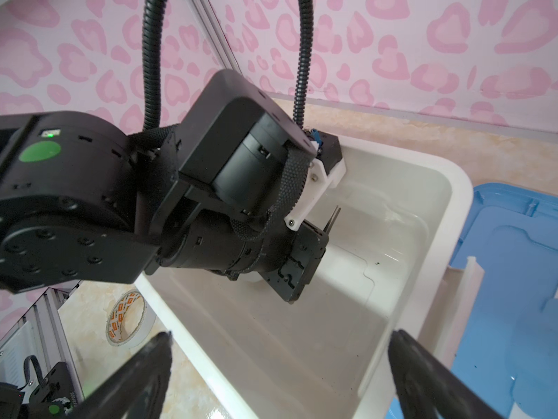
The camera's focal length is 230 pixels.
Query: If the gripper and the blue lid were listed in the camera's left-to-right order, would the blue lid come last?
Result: yes
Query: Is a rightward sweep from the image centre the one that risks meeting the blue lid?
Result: yes
